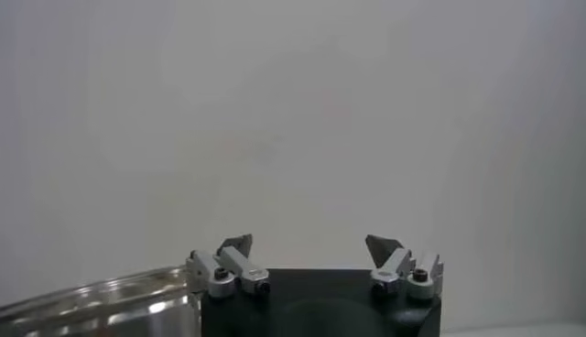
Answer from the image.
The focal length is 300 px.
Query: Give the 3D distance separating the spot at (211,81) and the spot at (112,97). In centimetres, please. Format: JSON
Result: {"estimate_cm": 20.4}
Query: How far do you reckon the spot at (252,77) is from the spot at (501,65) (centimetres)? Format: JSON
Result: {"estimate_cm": 47.6}
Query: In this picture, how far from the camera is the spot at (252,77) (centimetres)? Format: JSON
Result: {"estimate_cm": 57.4}
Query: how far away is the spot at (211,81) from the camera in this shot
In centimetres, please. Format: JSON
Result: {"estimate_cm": 57.8}
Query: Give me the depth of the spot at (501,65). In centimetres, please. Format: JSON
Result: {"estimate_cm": 56.6}
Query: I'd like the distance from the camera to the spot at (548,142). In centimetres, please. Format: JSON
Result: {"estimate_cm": 57.7}
